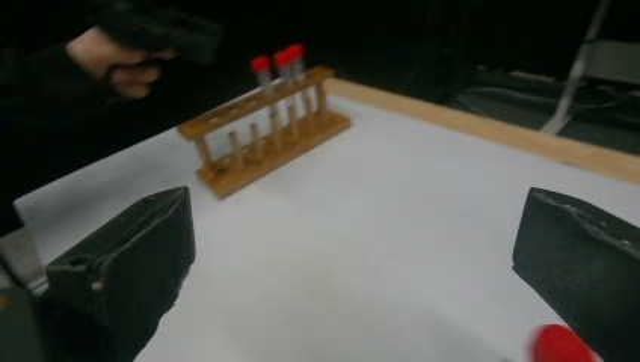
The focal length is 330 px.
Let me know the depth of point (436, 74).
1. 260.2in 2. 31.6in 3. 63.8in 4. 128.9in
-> 3.
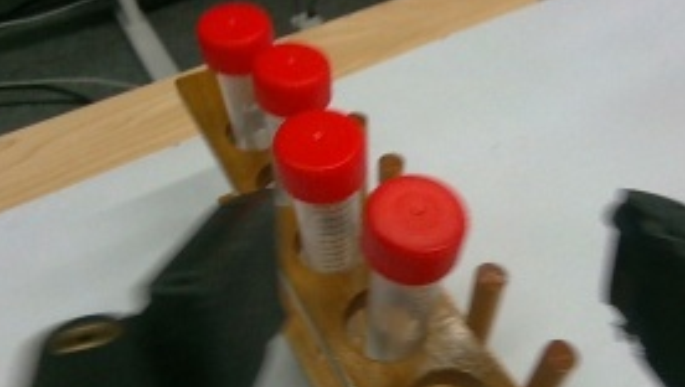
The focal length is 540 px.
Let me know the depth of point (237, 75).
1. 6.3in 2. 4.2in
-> 1.
